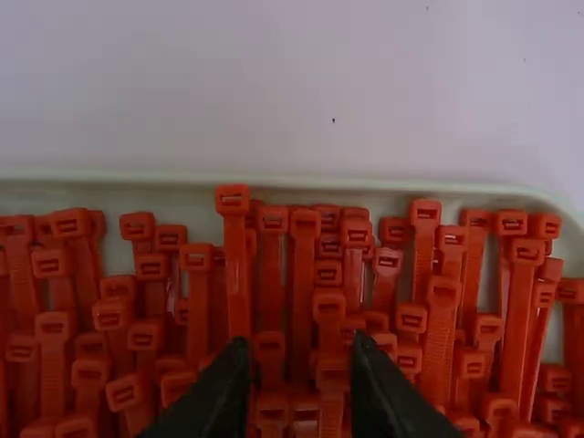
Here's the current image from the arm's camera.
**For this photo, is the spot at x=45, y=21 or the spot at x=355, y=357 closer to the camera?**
The spot at x=355, y=357.

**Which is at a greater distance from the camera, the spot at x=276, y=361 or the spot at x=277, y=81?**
The spot at x=277, y=81.

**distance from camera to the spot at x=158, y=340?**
10.1 centimetres.

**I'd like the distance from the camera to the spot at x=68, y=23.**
11.7 centimetres.

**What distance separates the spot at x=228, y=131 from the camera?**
12.1 centimetres.

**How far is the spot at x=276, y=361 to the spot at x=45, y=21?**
13.2 centimetres.

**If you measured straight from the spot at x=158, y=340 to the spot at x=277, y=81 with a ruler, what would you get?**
9.2 centimetres.

